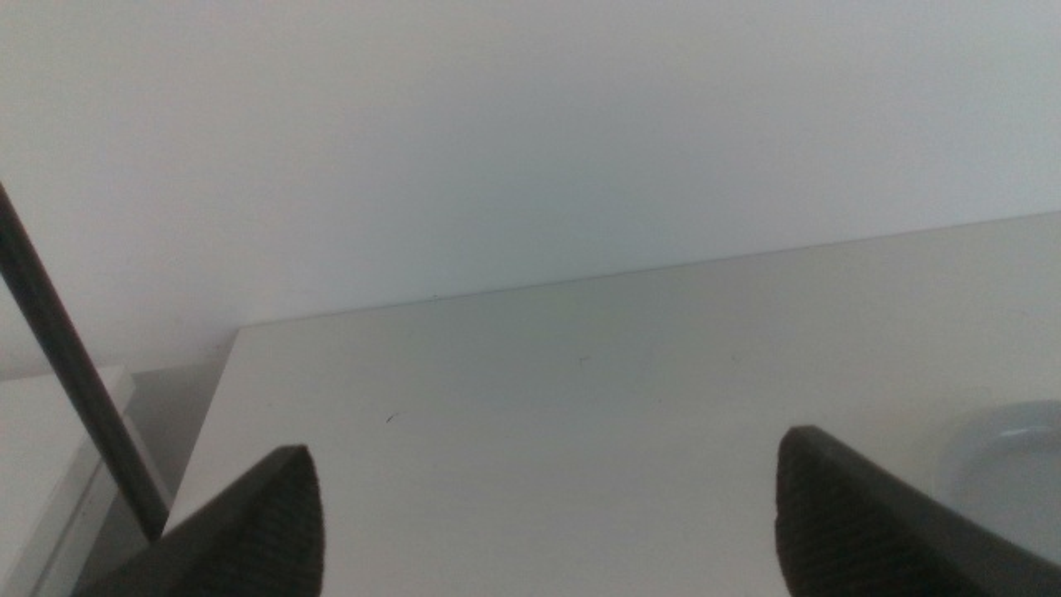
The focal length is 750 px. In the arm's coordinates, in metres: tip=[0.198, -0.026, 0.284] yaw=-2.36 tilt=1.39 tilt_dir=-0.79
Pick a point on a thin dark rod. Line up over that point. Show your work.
Thin dark rod: at (75, 390)
Where the gripper would land: below the picture
Gap right in the picture ≈ -0.271 m
Gap up in the picture ≈ 0.259 m
Picture right, in the arm's axes = (cos(yaw), sin(yaw)) = (cos(-2.36), sin(-2.36)) = (-0.710, -0.704)
Picture up, in the arm's axes = (-sin(yaw), cos(yaw)) = (0.704, -0.710)
Move = gap right · picture right + gap up · picture up = -0.271 · (-0.710, -0.704) + 0.259 · (0.704, -0.710) = (0.375, 0.007) m
New position = tip + move = (0.198, -0.026) + (0.375, 0.007) = (0.573, -0.019) m
Length of the move = √(0.375² + 0.007²) = 0.375 m
Lined up before the move (within 0.02 m)? 0.375 ≥ 0.02, so no
